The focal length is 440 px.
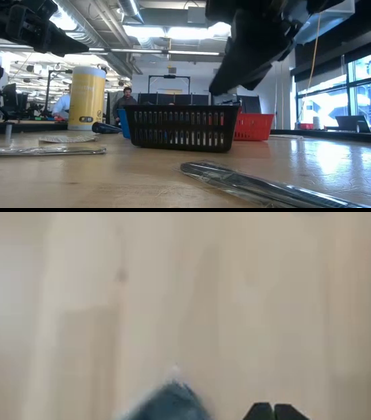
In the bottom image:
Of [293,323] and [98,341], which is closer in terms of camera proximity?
[293,323]

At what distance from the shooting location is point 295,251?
19.3 centimetres

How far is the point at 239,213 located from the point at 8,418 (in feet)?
0.47

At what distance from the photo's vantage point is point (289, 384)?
171mm

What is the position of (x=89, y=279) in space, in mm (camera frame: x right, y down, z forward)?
(-47, -18, 225)

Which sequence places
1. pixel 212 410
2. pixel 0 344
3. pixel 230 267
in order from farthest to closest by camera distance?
1. pixel 0 344
2. pixel 230 267
3. pixel 212 410

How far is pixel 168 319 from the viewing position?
0.20m

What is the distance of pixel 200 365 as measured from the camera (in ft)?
0.61

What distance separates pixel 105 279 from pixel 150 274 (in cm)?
2.4

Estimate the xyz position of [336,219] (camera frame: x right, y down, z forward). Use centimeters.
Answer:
(6.8, -4.3, 19.2)

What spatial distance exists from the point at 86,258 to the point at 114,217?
0.03 metres

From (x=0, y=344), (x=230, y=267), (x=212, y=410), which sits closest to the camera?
(x=212, y=410)

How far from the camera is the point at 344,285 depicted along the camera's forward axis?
0.587 ft

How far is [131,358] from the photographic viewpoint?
0.20m

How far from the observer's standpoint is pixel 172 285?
20.8cm

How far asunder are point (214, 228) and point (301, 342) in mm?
72

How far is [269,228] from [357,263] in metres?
0.04

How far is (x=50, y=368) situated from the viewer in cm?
21.3

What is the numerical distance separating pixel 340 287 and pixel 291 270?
23mm

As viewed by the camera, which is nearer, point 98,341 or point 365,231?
point 365,231

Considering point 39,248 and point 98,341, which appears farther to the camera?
point 39,248

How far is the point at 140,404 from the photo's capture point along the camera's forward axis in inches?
7.38

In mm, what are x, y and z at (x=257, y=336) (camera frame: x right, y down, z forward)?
(31, 9, 183)
